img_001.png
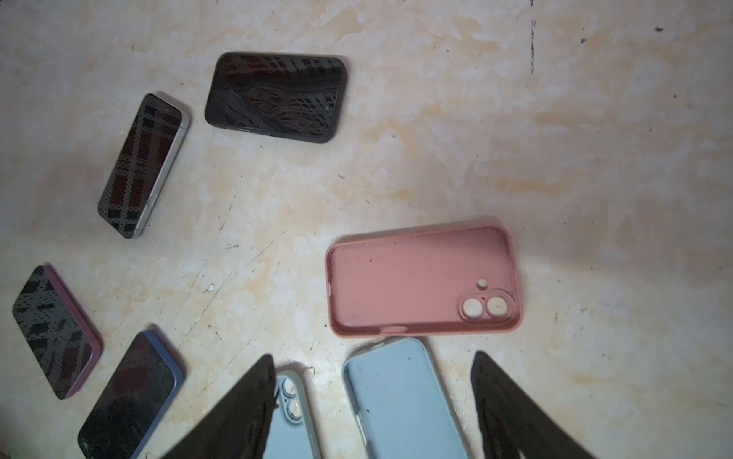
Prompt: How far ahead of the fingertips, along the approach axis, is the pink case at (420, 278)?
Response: 0.105 metres.

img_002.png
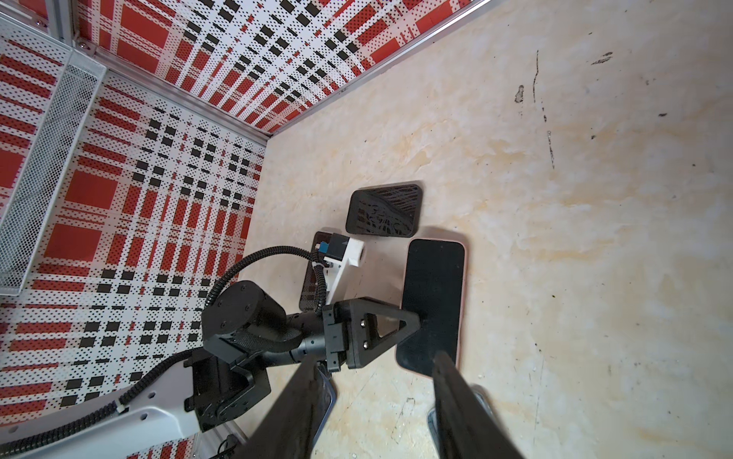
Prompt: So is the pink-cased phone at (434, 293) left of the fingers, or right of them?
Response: Right.

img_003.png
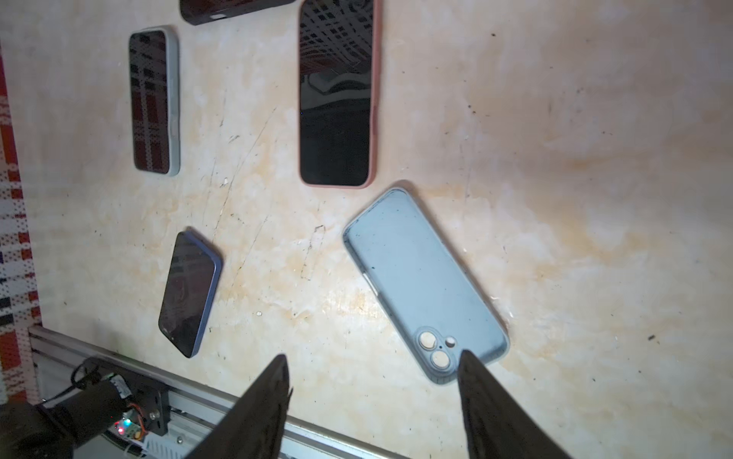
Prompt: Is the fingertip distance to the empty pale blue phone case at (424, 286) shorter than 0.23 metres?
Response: Yes.

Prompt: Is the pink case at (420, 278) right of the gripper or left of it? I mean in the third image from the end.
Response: Right.

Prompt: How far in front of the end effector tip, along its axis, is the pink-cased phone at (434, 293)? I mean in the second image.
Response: 0.182 metres.

